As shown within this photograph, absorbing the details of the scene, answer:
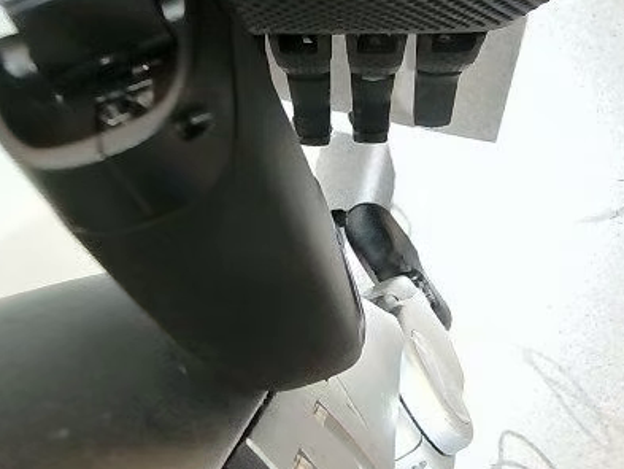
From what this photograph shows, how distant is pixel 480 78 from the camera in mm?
637

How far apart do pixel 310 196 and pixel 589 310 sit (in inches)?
25.36

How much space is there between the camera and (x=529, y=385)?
0.633 m

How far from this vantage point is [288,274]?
8.4cm

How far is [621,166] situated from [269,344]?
64.3 centimetres

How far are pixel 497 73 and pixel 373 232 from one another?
0.887ft

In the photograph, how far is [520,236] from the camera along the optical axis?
62.9 cm

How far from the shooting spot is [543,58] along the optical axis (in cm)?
61.6

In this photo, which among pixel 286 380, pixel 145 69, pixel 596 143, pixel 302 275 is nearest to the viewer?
pixel 145 69

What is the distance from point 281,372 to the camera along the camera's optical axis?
112 mm

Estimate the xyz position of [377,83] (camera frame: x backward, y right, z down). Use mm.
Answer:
(-158, 21, -49)

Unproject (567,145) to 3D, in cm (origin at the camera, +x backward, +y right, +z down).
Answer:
(-61.0, 32.7, -11.4)

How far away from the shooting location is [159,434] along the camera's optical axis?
0.089m

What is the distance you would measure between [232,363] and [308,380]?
2.7cm

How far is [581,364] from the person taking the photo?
616 mm

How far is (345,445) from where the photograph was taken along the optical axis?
16.5cm

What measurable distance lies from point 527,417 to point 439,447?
0.354 meters

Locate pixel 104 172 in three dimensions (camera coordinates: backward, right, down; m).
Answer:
(-0.055, -0.023, -0.007)

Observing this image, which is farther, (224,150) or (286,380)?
(286,380)

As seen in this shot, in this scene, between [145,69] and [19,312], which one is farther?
[19,312]

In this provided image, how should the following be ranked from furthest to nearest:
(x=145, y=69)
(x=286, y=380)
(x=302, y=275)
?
(x=286, y=380), (x=302, y=275), (x=145, y=69)

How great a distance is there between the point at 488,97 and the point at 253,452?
2.018 ft

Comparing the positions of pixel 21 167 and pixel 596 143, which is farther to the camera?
pixel 596 143
